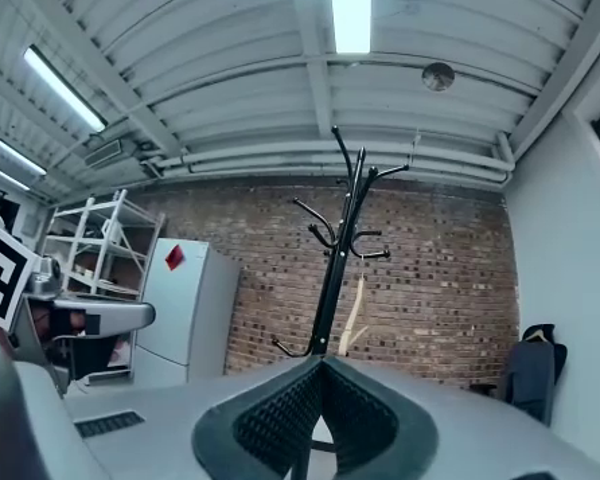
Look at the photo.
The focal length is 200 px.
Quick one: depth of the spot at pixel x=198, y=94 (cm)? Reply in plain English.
Seen from the camera, the spot at pixel x=198, y=94 lies at a depth of 166.0 cm.
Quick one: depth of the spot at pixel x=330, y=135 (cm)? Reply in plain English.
From the lens, the spot at pixel x=330, y=135 is about 172.0 cm away.
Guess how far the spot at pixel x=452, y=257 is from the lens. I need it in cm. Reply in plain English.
In camera coordinates, the spot at pixel x=452, y=257 has a depth of 149.1 cm.
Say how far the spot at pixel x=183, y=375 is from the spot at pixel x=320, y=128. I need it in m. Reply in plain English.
Measured in 3D, the distance from the spot at pixel x=183, y=375 to the spot at pixel x=320, y=128 is 2.136 m.
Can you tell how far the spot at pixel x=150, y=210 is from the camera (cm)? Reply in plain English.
From where the picture was taken, the spot at pixel x=150, y=210 is about 242.5 cm away.
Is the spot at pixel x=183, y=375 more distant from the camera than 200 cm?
no
